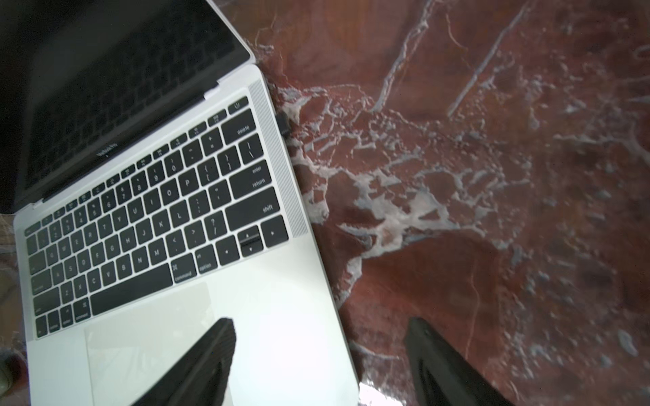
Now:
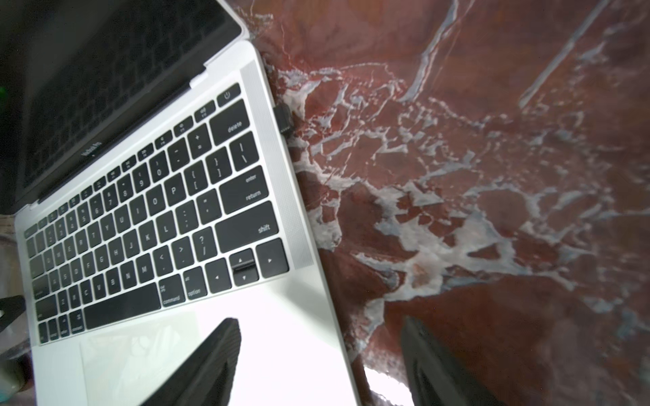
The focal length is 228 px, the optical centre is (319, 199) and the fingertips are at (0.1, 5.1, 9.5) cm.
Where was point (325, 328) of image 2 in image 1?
[317, 282]
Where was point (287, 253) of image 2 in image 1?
[286, 226]
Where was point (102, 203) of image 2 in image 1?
[115, 197]
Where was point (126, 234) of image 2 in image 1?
[139, 223]
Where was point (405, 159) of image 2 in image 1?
[374, 153]
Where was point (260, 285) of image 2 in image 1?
[264, 254]
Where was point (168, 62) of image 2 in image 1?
[183, 78]
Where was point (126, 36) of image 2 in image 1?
[140, 56]
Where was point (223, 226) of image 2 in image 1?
[232, 209]
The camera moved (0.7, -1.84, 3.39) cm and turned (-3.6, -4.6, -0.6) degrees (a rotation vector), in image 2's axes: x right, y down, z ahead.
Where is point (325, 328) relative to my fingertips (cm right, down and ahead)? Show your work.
Match in image 1: (317, 282)
Lens distortion: small
With the camera's turn undone = (317, 282) rotated by (3.6, 4.6, 0.6) degrees = (334, 266)
Disparity in y = 266 - 328 = -62 px
Pixels from centre = 266 - 199 = 67 px
Depth = (focal length · move down - pixels from centre · move ahead) / disparity = (228 · (-1.84) - 67 · 3.39) / (-62) = (-419.52 - 227.13) / (-62) = -646.65 / (-62) = 10.4 cm
Right of the camera ≈ 0.3 cm
Down from the camera ≈ 5.5 cm
From the fingertips = (right, down, depth) - fingertips = (0.3, 5.5, 10.4) - (0.1, 5.1, 9.5) = (0.2, 0.4, 0.9) cm
Between the fingers? maybe
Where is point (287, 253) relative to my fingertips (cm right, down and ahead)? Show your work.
Match in image 1: (286, 226)
Lens distortion: small
With the camera's turn undone = (286, 226) rotated by (3.6, 4.6, 0.6) degrees = (304, 211)
Disparity in y = 211 - 253 = -42 px
Pixels from centre = 211 - 199 = 12 px
Depth = (focal length · move down - pixels from centre · move ahead) / disparity = (228 · (-1.84) - 12 · 3.39) / (-42) = (-419.52 - 40.68) / (-42) = -460.2 / (-42) = 11.0 cm
Right of the camera ≈ -1.6 cm
Down from the camera ≈ 2.4 cm
From the fingertips = (right, down, depth) - fingertips = (-1.6, 2.4, 11.0) - (0.1, 5.1, 9.5) = (-1.7, -2.7, 1.5) cm
Between the fingers? no
